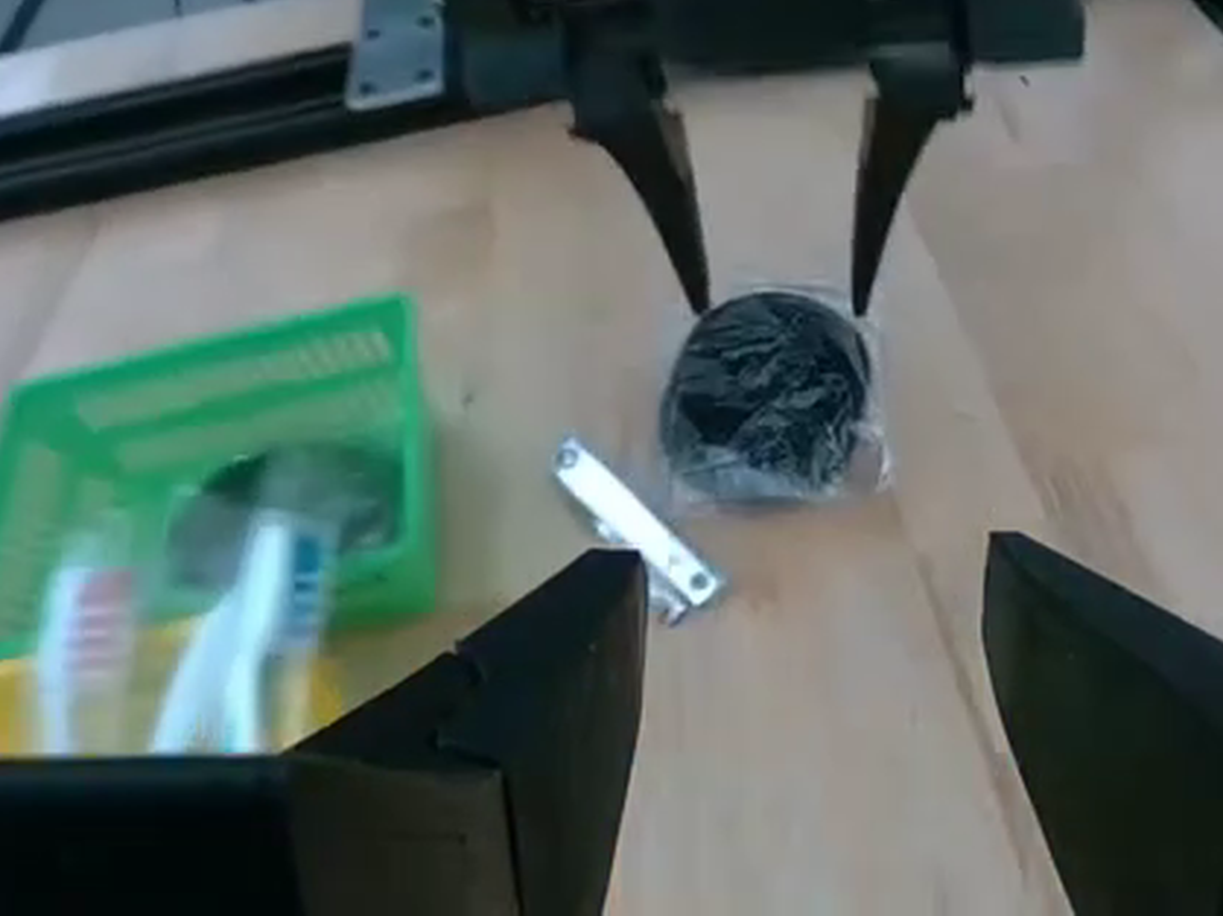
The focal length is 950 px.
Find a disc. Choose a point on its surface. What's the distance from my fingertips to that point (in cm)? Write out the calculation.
Where the fingertips would meet: pixel (810, 565), depth ≈ 11.0 cm
Disc: pixel (772, 398), depth ≈ 35.3 cm
Forward = object depth - fingertip depth = 35.3 - 11.0 = 24.3 cm
Right of the fingertips ≈ 0.8 cm
Down from the fingertips ≈ -2.0 cm
Distance = √(forward² + right² + down²) = √(24.3² + 0.8² + (-2.0)²) = 24.4 cm
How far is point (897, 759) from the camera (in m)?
0.28
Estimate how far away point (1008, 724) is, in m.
0.10
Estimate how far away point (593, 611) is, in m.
0.08
